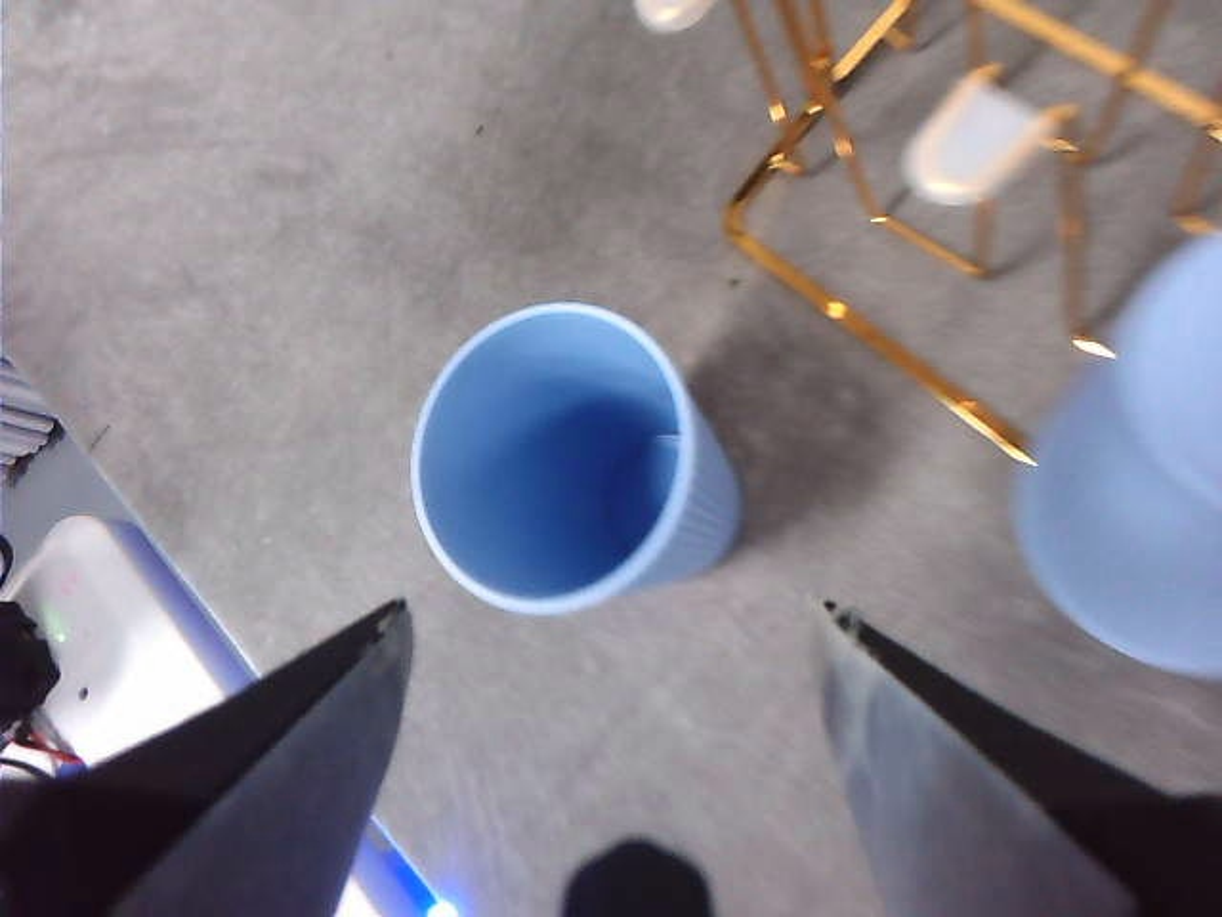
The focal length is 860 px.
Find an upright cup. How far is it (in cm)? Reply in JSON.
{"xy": [564, 461], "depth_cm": 29.7}
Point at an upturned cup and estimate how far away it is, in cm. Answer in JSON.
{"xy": [1146, 497], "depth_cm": 16.2}
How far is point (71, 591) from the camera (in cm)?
41.8
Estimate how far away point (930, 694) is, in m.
0.10
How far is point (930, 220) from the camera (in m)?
0.31
